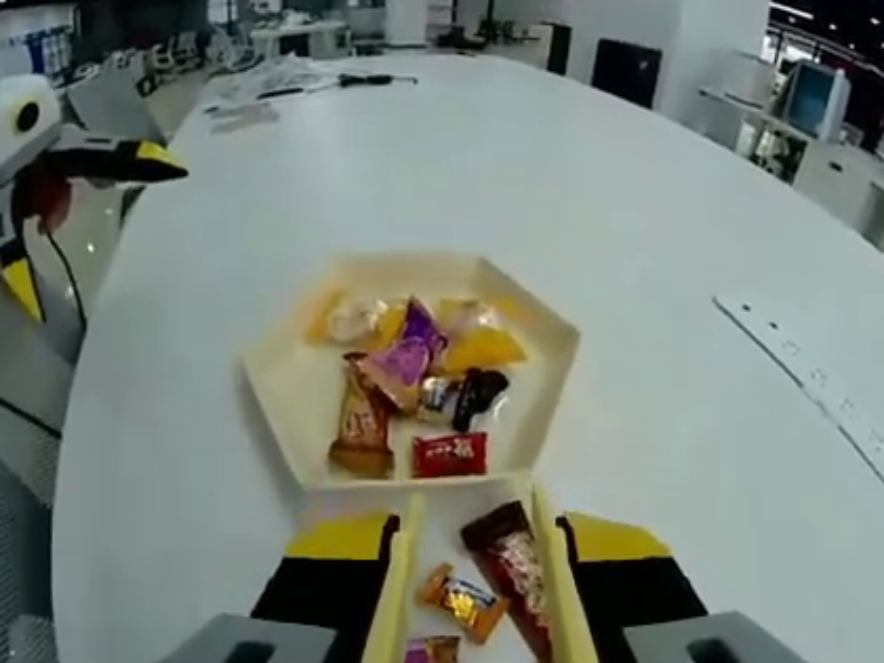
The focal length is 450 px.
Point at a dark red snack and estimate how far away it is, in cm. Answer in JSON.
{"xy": [443, 455], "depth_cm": 22.7}
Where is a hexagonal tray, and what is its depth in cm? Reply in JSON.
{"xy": [293, 375], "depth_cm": 27.7}
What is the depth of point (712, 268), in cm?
44.9
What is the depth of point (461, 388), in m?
0.268
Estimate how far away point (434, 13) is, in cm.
519.0
